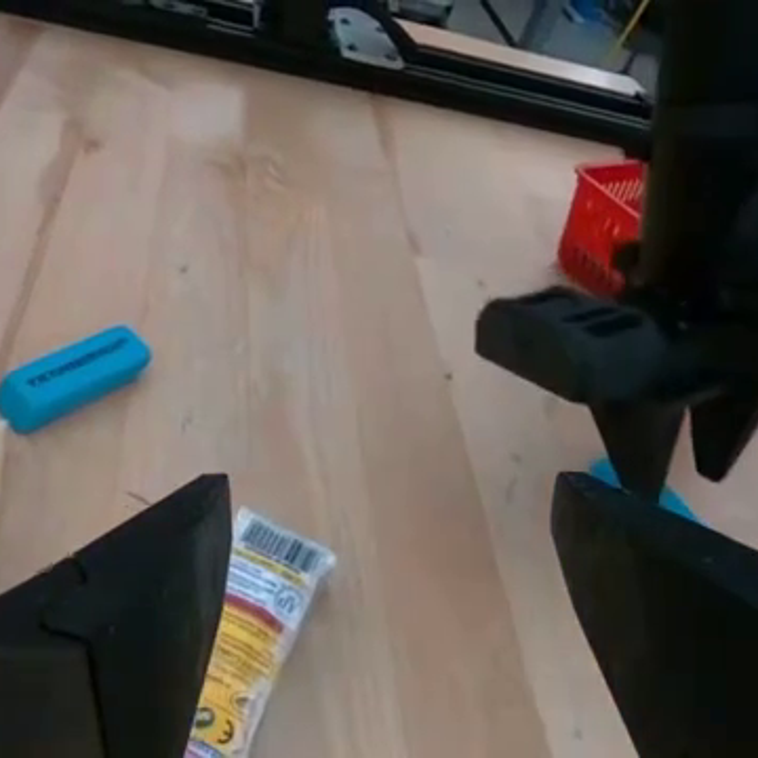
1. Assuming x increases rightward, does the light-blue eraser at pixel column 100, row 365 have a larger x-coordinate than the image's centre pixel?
no
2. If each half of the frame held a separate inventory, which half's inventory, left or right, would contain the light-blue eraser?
left
